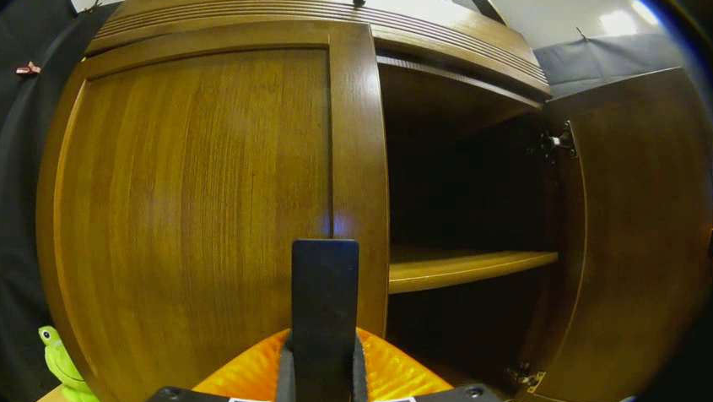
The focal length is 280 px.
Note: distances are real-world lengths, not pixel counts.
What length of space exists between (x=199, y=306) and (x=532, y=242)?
1.221 feet

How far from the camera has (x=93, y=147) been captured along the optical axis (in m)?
0.12

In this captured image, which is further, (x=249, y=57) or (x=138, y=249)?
(x=249, y=57)

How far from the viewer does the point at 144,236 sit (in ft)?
0.43

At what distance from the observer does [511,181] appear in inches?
13.67

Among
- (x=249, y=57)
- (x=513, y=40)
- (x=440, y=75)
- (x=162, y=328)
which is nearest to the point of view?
(x=162, y=328)

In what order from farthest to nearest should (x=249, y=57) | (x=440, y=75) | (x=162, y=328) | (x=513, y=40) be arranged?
1. (x=513, y=40)
2. (x=440, y=75)
3. (x=249, y=57)
4. (x=162, y=328)

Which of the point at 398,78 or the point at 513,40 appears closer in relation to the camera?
the point at 398,78

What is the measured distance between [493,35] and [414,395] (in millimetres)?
414

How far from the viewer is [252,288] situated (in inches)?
5.57

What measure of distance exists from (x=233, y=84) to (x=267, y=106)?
0.03 m

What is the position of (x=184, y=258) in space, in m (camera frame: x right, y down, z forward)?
(-0.102, 0.040, 0.135)

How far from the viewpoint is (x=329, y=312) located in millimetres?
107

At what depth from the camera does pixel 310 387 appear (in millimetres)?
99

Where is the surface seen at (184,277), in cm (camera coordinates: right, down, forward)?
(-10.3, 5.3, 13.3)

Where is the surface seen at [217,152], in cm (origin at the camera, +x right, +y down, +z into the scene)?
(-8.3, -3.4, 14.5)

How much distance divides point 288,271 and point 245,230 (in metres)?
0.04

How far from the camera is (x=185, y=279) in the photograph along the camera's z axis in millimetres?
133

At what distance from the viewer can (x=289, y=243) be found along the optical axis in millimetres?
149

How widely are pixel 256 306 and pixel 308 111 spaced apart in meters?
0.14

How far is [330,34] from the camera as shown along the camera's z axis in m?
0.16

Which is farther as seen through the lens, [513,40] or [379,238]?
[513,40]

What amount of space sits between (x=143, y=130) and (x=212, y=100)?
54 millimetres
